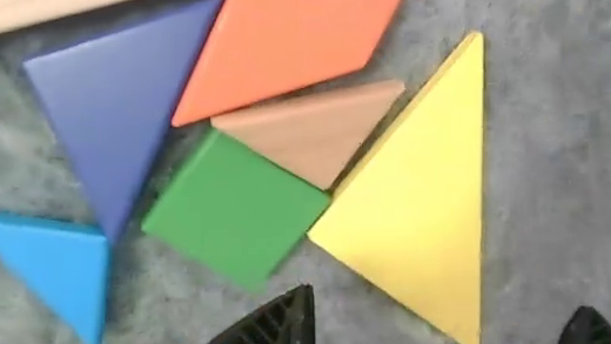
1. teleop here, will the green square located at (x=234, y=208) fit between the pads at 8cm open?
yes
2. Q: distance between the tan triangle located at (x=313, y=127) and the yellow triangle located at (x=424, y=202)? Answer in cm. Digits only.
3.9
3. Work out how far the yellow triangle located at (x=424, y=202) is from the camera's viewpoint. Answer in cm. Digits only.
15.1
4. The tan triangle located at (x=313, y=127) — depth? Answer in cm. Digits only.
13.7
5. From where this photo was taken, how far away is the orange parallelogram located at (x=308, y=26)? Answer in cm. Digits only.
12.8
